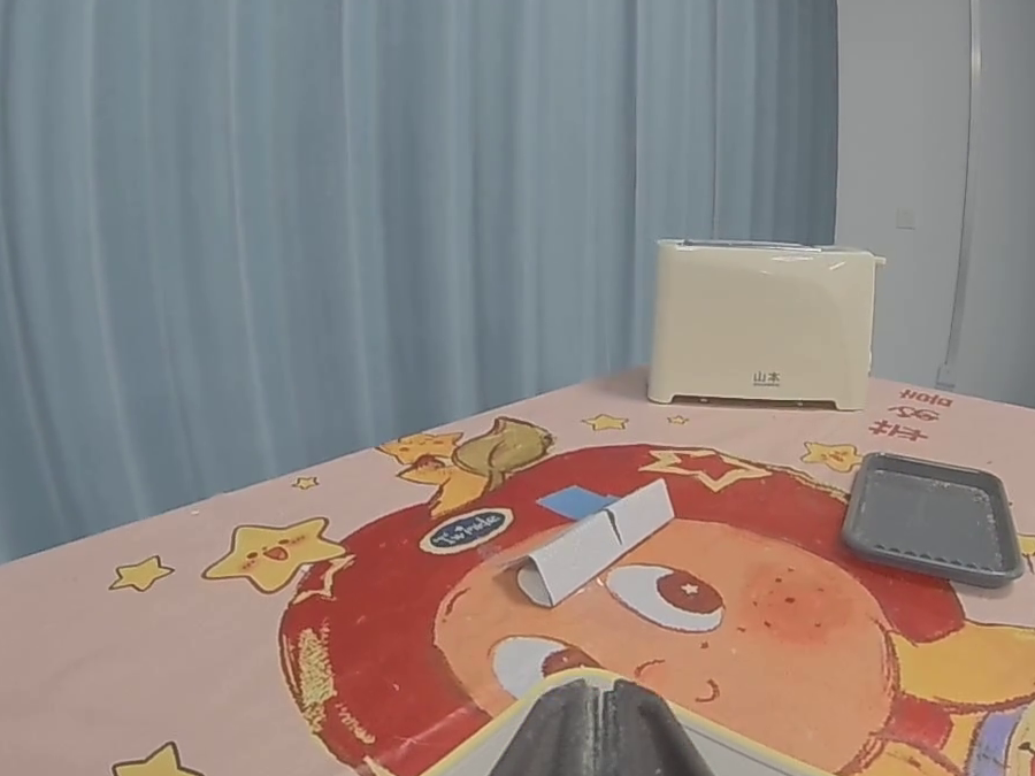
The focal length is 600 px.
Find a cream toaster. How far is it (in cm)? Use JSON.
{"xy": [754, 320], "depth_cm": 56.4}
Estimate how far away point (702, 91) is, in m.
1.638
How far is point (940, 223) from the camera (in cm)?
245.1
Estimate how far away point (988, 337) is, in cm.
242.8
